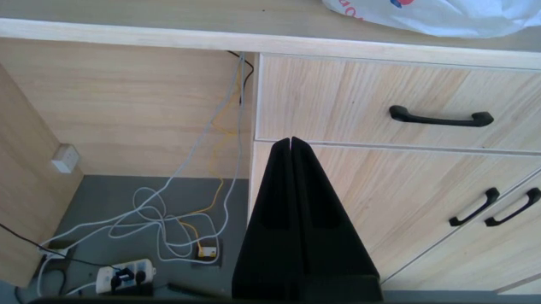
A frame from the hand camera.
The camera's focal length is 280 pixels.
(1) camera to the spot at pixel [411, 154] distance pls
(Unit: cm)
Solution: 38.5
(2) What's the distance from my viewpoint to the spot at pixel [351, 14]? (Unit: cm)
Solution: 28.0
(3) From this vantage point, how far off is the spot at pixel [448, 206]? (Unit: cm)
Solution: 50.0
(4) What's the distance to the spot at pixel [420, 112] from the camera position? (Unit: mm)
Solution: 342
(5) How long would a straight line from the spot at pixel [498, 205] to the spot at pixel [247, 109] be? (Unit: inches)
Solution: 26.6
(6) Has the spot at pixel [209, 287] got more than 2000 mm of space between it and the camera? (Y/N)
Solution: N.
